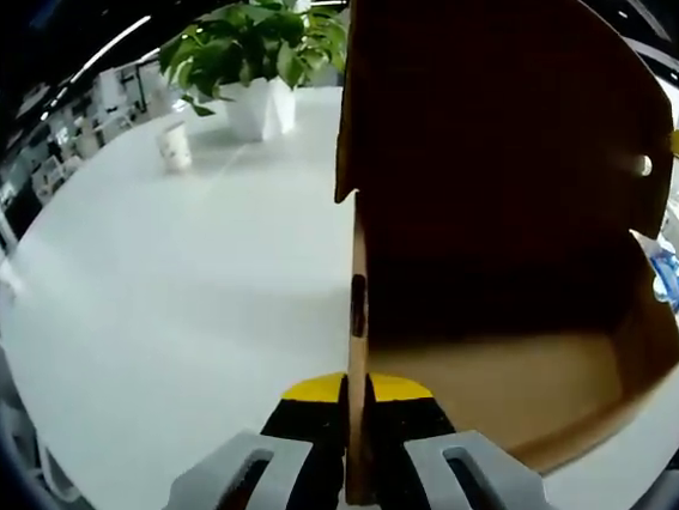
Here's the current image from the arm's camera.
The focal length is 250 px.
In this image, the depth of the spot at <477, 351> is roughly 6.3 in.
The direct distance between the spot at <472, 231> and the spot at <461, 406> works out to 4.9 in.
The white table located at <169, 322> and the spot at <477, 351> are 10.4 in apart.
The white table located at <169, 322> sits 7.5 in from the camera.
